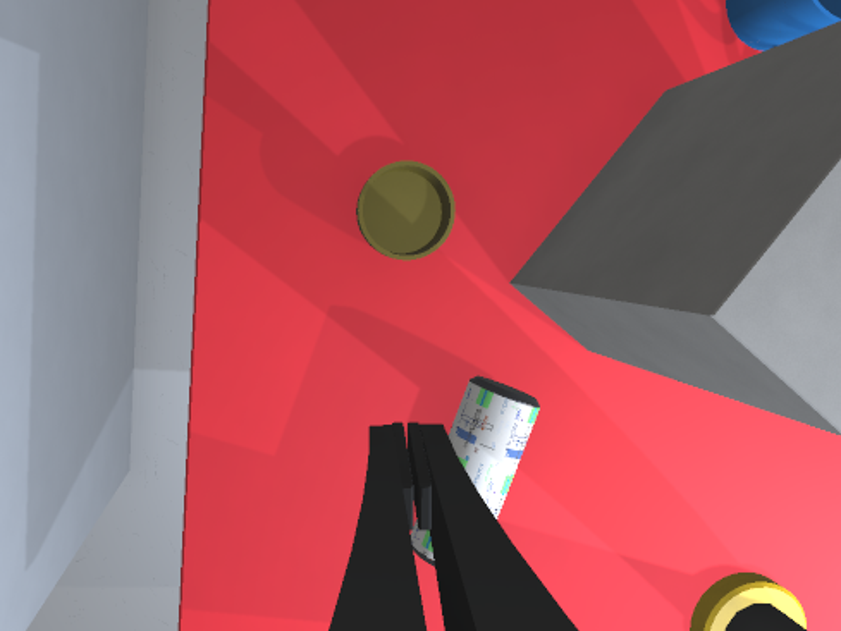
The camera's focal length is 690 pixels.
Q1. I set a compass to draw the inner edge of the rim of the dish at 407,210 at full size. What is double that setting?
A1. 62 mm

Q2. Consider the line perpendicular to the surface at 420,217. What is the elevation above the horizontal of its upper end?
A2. 90°

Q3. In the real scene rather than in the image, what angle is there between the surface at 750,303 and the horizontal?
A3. 0°

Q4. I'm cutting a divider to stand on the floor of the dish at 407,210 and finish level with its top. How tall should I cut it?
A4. 22 mm

